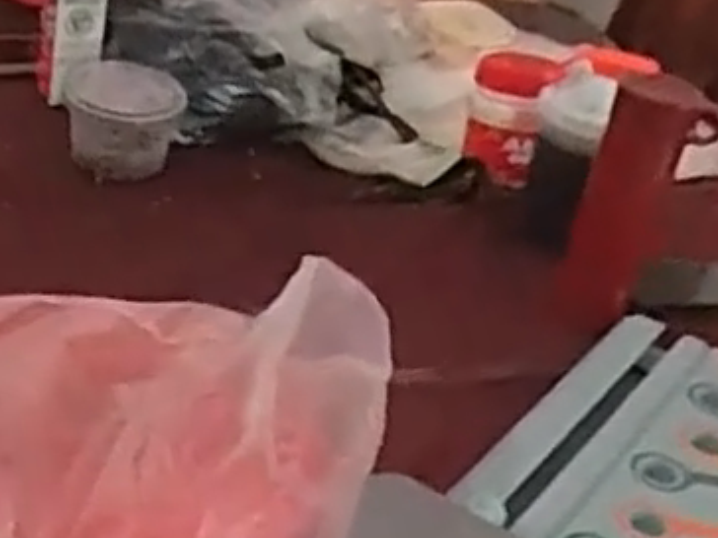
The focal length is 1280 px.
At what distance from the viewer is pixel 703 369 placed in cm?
94.6

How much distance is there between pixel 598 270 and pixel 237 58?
0.397 metres

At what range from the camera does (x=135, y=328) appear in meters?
0.752

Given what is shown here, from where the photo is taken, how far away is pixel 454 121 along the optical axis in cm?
131.7

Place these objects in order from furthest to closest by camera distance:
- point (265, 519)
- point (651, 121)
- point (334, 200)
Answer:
point (334, 200), point (651, 121), point (265, 519)

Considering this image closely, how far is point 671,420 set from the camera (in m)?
0.888

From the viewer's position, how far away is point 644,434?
870 millimetres

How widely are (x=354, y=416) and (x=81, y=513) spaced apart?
0.139 m

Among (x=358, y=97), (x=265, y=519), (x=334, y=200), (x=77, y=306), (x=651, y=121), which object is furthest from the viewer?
(x=358, y=97)

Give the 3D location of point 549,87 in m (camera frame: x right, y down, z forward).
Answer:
(0.160, -0.154, 1.104)

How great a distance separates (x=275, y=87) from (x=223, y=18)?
0.084 metres

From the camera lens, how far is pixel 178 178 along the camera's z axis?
1.154 metres

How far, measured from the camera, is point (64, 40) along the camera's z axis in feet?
3.953

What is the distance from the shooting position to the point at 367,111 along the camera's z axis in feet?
4.390

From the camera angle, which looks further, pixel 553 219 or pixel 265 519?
pixel 553 219

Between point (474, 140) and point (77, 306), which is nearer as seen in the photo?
point (77, 306)

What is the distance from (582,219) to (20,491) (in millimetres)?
632

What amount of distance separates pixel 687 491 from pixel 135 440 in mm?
389

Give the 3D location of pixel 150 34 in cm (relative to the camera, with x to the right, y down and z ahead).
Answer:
(-20.1, -22.8, 122.3)

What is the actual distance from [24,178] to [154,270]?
169mm

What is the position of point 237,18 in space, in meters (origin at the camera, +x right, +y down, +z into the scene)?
(-0.118, -0.244, 1.238)

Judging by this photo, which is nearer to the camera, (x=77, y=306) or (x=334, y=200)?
(x=77, y=306)

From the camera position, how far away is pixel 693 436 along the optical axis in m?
0.879
